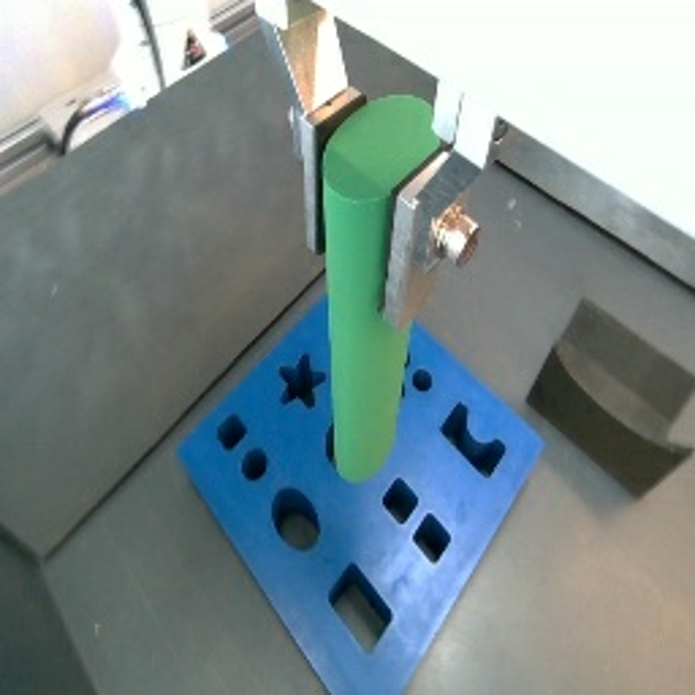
The vector from the blue block seen at 462,498 to the surface at 430,395 has a length of 8 centimeters.
Between the surface at 655,194 and the blue block seen at 462,498, the one that lies farther from the camera is the blue block seen at 462,498.
Measured point to point, the surface at 514,552 and the surface at 655,194 are 36 centimeters apart.
Seen from the camera, the surface at 514,552 lies at a depth of 37 centimeters.
Measured from the camera, the surface at 275,452 is 37 centimeters away.
The z-distance from the camera to the surface at 647,471 is 37 centimeters.
